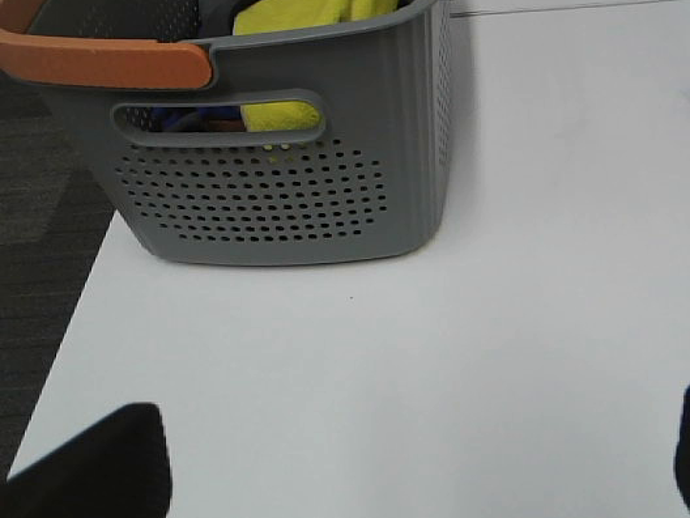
Question: how to center the jaws on the yellow cloth @ 314,15? left or right, up or down, how much
Answer: Relative to where the gripper currently aims, the yellow cloth @ 314,15 lies 64 mm left and 77 mm up.

Question: How far in front of the tool tip does the yellow cloth @ 314,15 sit along the tool axis, ignoring sideways offset?
Answer: The along-axis distance from the fingertips to the yellow cloth @ 314,15 works out to 374 mm.

